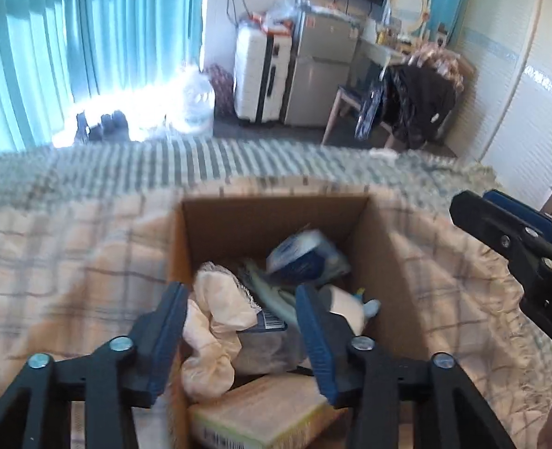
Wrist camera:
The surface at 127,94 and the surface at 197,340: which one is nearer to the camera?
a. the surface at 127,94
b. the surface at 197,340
b.

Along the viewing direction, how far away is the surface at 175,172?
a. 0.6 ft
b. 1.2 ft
b.

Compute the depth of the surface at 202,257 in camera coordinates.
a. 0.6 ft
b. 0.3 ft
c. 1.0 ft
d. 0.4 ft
c.

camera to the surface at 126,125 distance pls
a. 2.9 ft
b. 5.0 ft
b.

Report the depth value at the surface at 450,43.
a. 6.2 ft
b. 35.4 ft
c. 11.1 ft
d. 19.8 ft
a.

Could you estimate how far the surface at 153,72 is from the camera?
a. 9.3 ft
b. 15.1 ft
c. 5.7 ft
c.

